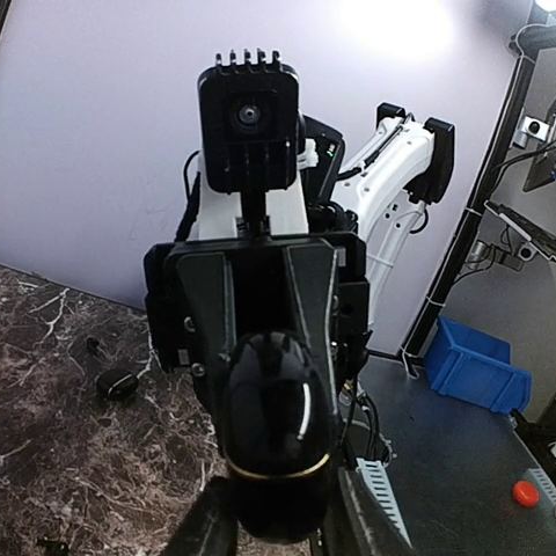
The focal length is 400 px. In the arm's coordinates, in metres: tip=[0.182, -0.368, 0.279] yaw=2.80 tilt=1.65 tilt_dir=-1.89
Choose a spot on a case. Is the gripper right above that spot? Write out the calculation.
Case: pixel (276, 430)
Spot straight below the gripper: (286, 490)
Error right in the image ≈ -0.013 m
Error up in the image ≈ -0.014 m (measured parallel to the ground, though from here the point appears above the landing spot)
Image right, in the arm's axes = (cos(yaw), sin(yaw)) = (cos(2.80), sin(2.80)) = (-0.942, 0.335)
Image up, in the arm's axes = (-sin(yaw), cos(yaw)) = (-0.335, -0.942)
Move = error right × image right + error up × image up = -0.013 × (-0.942, 0.335) + (-0.014) × (-0.335, -0.942) = (0.017, 0.009) m
New position = tip + move = (0.182, -0.368) + (0.017, 0.009) = (0.199, -0.359) m
Distance to move = √(0.017² + 0.009²) = 0.019 m
Lined up (within 0.02 m)? 0.019 < 0.02, so yes
